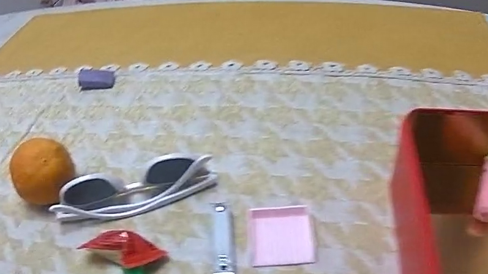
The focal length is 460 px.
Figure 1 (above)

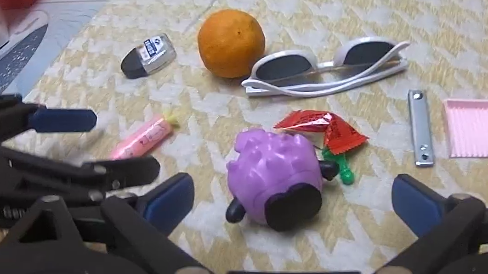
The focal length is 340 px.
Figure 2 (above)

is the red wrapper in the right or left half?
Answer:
right
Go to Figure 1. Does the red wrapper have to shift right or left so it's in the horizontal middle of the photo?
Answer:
right
